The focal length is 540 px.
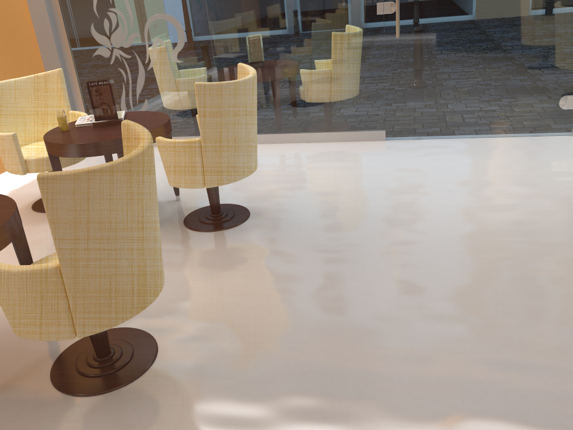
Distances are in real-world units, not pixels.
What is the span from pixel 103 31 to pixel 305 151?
2.38 m

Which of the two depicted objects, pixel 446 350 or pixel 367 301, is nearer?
pixel 446 350

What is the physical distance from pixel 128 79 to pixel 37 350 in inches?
143

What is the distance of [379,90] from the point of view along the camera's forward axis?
504cm

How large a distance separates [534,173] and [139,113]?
3.04 m

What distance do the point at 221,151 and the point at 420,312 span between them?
1.54 metres

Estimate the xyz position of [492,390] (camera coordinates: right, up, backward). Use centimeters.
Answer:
(79, -67, -207)

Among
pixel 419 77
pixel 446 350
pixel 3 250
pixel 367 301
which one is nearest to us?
pixel 446 350

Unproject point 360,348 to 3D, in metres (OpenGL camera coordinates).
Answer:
(0.33, -0.59, -2.37)

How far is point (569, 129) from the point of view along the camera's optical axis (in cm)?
484

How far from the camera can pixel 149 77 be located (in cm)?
547

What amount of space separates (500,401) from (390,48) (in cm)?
361

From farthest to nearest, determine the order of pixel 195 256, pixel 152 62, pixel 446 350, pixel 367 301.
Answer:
pixel 152 62 → pixel 195 256 → pixel 367 301 → pixel 446 350

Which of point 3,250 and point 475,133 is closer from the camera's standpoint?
point 3,250

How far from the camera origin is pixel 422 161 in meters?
4.57

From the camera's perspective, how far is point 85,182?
1.77m

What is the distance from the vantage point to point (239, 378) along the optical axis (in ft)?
7.38

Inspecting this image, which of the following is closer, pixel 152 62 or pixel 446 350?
pixel 446 350

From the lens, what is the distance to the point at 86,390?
225cm

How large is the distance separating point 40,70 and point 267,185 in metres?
2.93

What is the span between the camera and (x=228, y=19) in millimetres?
5067

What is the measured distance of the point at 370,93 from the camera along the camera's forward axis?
5071 millimetres

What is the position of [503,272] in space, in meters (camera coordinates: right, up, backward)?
(1.14, -0.30, -2.85)
